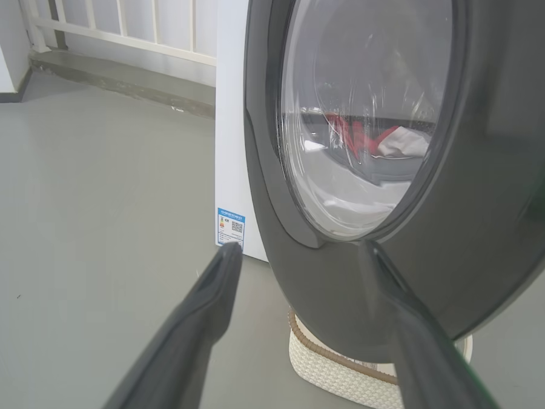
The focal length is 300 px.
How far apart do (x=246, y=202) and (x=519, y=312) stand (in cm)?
79.0

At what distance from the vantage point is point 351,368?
1.316ft

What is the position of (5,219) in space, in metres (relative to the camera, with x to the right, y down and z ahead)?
(-0.695, 0.038, 0.806)

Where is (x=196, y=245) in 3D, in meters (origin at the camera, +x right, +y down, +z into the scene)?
(-0.200, 0.111, 0.798)

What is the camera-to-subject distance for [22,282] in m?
0.651

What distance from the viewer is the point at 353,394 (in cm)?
46.1

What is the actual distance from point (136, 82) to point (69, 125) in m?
0.396

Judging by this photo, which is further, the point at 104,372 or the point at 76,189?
the point at 76,189

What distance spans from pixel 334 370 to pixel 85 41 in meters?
1.977

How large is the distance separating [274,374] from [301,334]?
0.535ft

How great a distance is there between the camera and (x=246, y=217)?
68.0cm

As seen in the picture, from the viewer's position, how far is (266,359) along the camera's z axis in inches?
22.01

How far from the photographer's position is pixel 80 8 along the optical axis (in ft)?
4.943

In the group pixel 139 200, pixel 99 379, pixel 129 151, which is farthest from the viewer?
pixel 129 151

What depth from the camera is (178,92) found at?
1488mm

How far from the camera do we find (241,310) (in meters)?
0.644

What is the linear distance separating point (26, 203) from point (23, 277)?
299 mm

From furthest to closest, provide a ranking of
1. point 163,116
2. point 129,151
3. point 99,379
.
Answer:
point 163,116
point 129,151
point 99,379

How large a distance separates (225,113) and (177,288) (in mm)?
398

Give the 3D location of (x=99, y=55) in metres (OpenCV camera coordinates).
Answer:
(-0.921, -0.795, 1.683)

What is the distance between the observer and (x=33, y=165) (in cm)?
102.7

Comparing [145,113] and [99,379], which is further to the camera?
[145,113]
